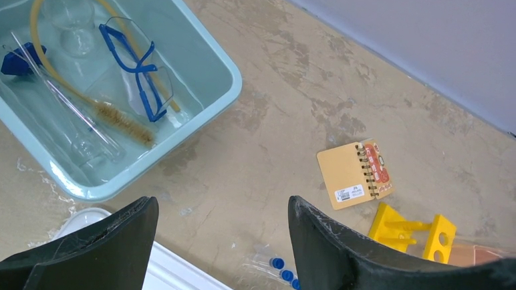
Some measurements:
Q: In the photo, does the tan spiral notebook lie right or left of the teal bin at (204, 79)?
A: right
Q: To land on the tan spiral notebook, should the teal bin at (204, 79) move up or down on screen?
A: down
